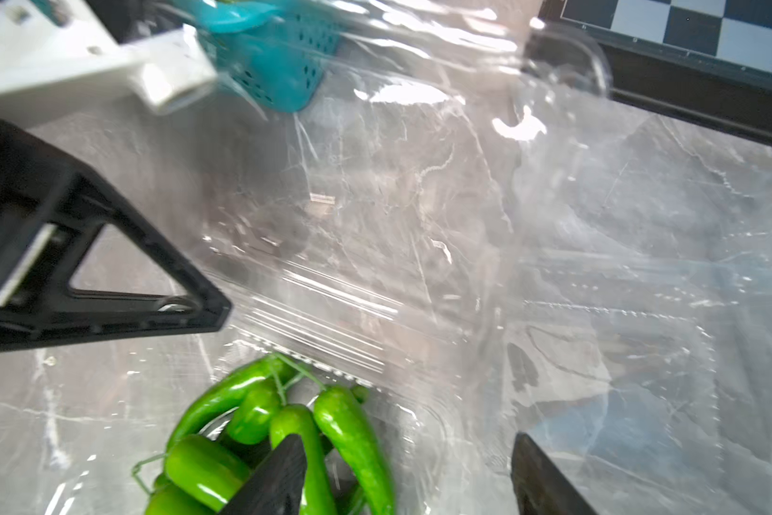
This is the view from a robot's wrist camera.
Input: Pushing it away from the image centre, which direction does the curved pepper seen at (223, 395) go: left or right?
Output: Left
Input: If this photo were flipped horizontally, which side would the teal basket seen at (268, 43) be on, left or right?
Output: Right
